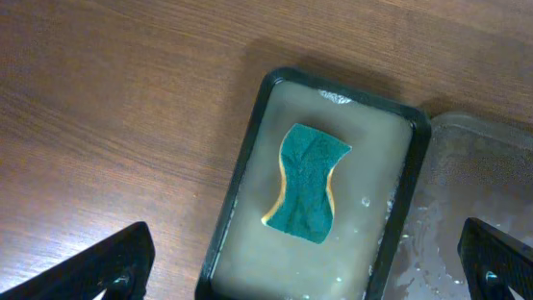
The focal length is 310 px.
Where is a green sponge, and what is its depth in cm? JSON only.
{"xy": [300, 214], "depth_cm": 32.7}
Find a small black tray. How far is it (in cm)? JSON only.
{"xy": [285, 74], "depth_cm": 36.0}
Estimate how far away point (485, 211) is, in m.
0.368
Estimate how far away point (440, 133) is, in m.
0.372
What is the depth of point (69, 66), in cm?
36.4
